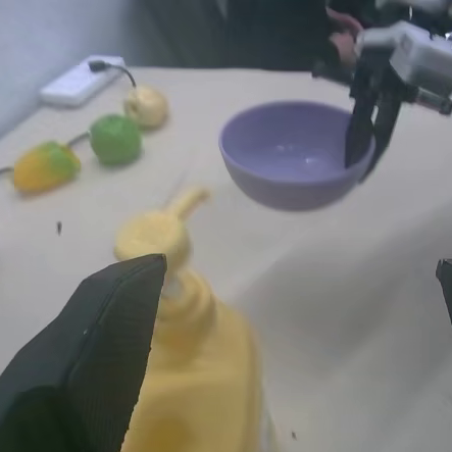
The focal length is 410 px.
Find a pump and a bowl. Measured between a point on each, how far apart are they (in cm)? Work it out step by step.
Pump: pixel (158, 235), depth ~ 15.2 cm
Bowl: pixel (291, 153), depth ~ 36.0 cm
Gap across the image ~ 9.8 cm
Depth gap = 36.0 - 15.2 = 20.8 cm
Straight-line distance = sqrt(gap across the image**2 + depth gap**2) = sqrt(9.8**2 + 20.8**2) = 23.0 cm
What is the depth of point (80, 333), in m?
0.063
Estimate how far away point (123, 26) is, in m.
0.845
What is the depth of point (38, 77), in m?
0.690
